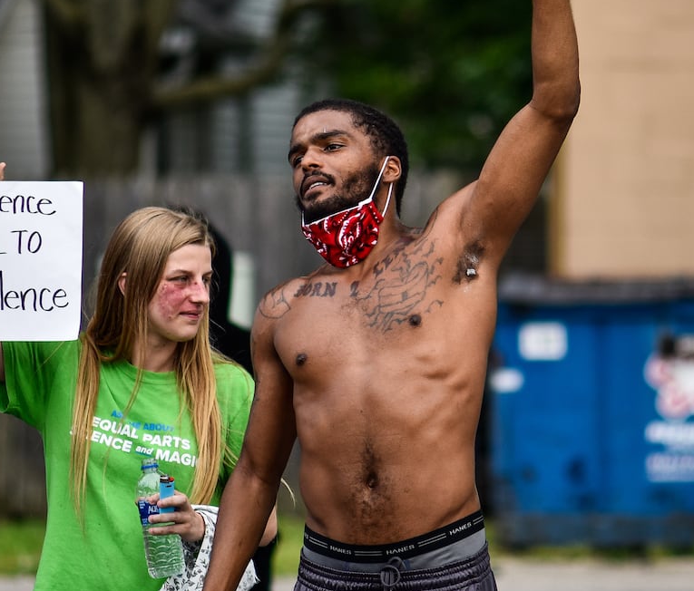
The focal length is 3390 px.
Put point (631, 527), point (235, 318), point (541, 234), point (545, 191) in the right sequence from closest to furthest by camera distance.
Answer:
point (235, 318)
point (631, 527)
point (541, 234)
point (545, 191)

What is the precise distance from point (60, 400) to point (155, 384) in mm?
230

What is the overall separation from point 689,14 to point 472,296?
16.8 metres

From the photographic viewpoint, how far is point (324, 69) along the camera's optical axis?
42.5 meters

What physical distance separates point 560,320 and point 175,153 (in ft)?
80.2

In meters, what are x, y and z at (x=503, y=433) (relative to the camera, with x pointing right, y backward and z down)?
(0.98, -21.17, 0.86)

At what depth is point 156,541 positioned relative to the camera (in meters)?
7.56

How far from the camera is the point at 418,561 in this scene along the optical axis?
7131 millimetres

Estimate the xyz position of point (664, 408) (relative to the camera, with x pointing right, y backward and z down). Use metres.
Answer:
(1.96, -20.91, 0.70)

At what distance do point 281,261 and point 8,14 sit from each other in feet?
51.7

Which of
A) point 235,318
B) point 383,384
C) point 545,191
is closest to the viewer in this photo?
point 383,384

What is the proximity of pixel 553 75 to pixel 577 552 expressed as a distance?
14.5m

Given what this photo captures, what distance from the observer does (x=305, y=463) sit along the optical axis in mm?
7518

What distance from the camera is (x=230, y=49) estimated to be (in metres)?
43.6

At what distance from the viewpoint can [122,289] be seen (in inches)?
321

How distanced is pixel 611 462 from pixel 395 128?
44.0 ft

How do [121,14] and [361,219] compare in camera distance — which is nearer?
[361,219]

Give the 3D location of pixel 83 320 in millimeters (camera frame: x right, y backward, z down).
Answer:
(-782, -10035, 74)

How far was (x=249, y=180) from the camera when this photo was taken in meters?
24.0

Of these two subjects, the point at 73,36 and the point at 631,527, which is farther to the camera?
the point at 73,36

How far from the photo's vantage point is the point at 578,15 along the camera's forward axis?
78.7 feet

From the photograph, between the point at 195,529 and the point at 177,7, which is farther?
the point at 177,7

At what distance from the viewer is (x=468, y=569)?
716 centimetres
